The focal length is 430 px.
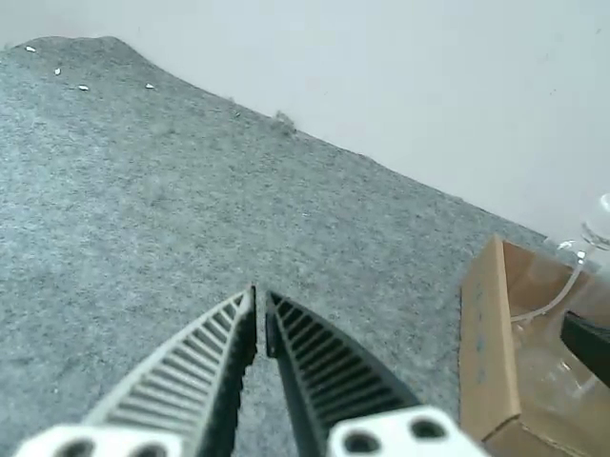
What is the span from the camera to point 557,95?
0.40 m

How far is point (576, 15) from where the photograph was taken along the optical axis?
1.168ft

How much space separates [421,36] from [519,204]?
213mm

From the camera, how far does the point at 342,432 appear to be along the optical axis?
2.88 inches

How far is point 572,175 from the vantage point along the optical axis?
1.427 feet

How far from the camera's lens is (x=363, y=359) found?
0.313 feet

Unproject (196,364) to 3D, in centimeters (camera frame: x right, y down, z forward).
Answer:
(-2.4, 3.0, 9.6)

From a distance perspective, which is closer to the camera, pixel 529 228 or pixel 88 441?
pixel 88 441

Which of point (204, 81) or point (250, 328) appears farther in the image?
point (204, 81)

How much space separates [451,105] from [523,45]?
3.18 inches

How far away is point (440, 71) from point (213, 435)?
421 mm

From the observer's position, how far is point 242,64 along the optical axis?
20.27 inches

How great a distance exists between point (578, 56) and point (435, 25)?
0.13 meters

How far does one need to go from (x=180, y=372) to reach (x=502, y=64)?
0.41m

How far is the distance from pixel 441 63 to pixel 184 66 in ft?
1.03

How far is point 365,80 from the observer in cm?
45.9

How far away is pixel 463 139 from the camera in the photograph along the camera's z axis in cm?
46.0

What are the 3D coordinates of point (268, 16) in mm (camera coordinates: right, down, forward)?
(-37, -230, 462)

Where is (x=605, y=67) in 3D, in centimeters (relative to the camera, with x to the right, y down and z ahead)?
(26.1, -14.2, 36.9)

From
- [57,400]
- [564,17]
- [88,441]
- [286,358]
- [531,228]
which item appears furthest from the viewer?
[531,228]

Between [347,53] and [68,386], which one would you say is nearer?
[68,386]

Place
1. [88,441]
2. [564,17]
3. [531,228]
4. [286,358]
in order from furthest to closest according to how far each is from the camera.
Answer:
1. [531,228]
2. [564,17]
3. [286,358]
4. [88,441]

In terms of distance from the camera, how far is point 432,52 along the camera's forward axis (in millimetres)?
415
